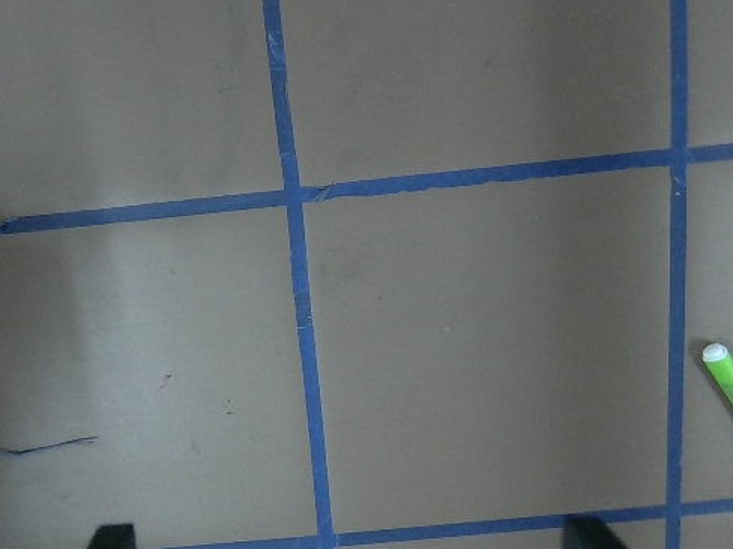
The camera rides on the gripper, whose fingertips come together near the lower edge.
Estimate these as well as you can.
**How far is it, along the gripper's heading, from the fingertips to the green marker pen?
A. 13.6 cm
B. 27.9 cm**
B

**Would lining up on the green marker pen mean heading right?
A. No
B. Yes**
B

